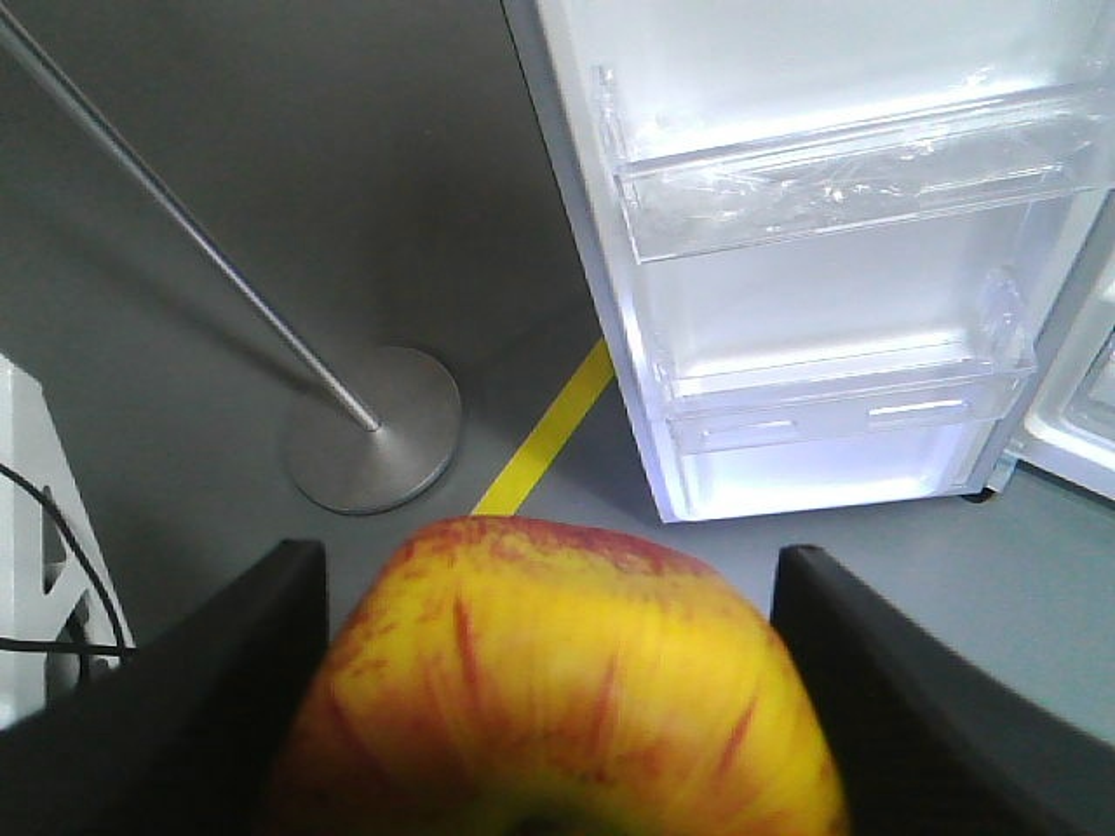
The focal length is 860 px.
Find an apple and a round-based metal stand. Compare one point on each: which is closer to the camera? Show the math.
Apple: pixel (532, 674), depth ≈ 8.5 cm
Round-based metal stand: pixel (351, 469), depth ≈ 123.8 cm
Compare the depths: 8.5 < 123.8
Closer to the camera: apple
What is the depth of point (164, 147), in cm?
177.9
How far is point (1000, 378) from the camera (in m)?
0.646
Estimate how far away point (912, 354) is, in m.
0.711
